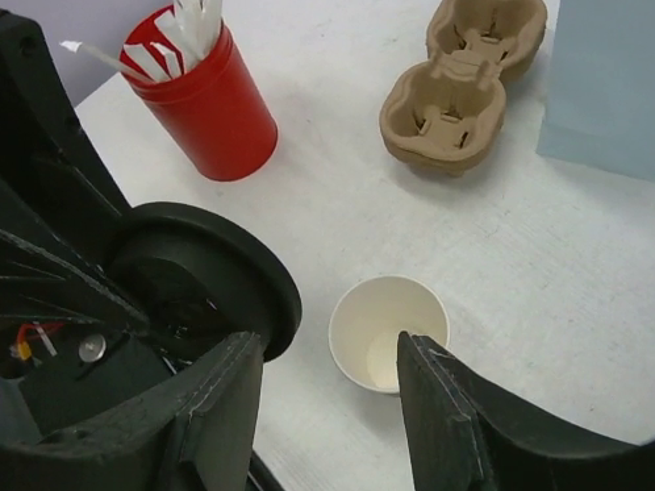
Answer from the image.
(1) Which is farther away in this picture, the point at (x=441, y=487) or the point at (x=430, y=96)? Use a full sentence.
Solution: Seen from the camera, of the point at (x=441, y=487) and the point at (x=430, y=96) the further one is the point at (x=430, y=96).
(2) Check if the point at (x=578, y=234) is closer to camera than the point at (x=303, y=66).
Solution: Yes.
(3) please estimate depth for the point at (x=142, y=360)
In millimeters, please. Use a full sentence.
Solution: In this image, the depth of the point at (x=142, y=360) is roughly 510 millimetres.
